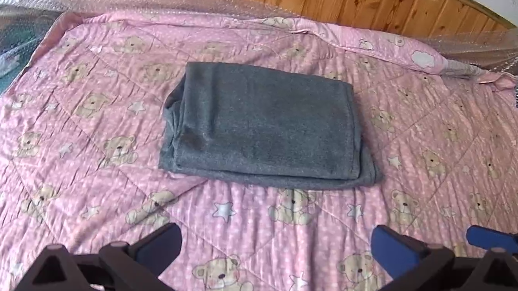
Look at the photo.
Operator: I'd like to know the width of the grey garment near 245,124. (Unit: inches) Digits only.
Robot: 11.2
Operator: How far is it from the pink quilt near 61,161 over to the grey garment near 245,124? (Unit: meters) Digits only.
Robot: 0.273
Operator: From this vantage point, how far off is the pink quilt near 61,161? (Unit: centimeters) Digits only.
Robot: 33.2
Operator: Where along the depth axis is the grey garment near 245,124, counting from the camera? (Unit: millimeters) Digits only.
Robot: 383
